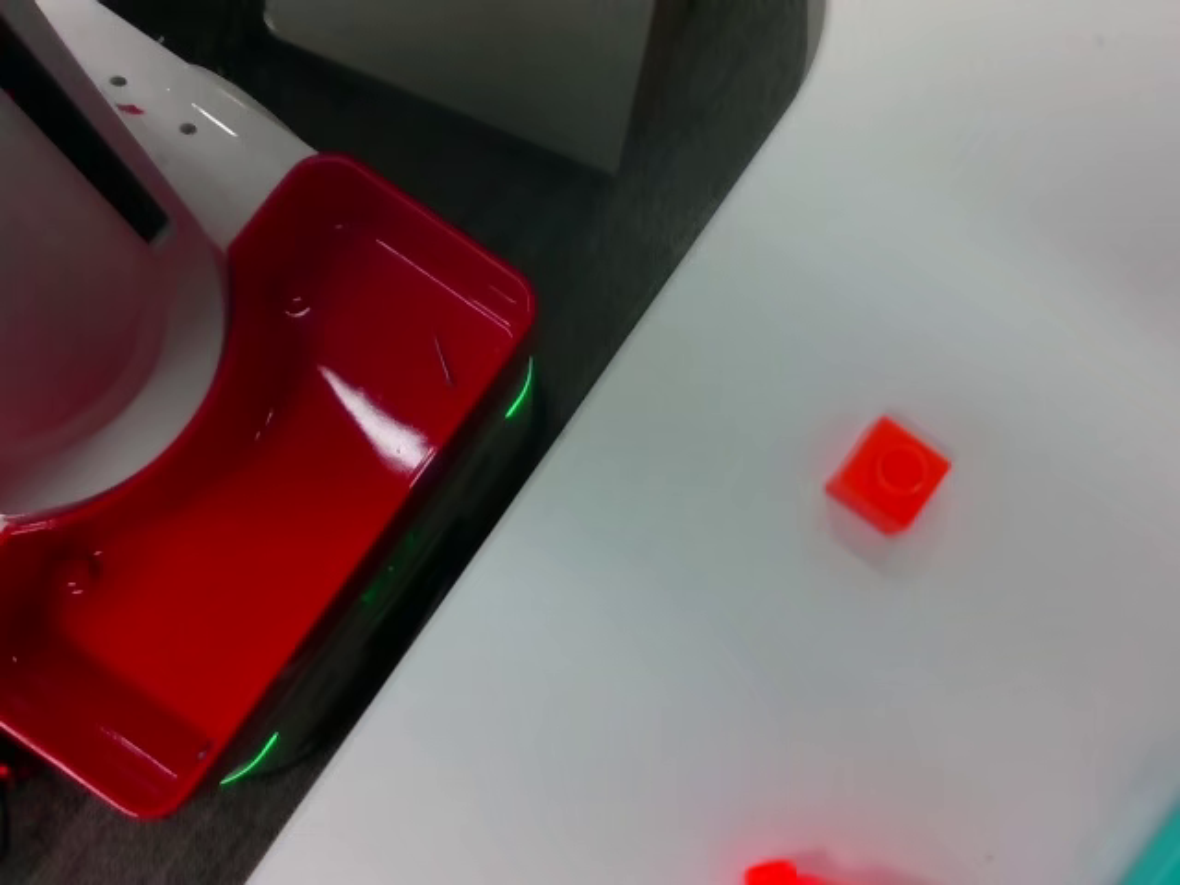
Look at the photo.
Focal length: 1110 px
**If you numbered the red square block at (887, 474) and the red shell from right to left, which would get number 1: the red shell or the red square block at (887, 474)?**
the red square block

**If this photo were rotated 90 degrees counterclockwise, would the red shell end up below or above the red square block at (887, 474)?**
below

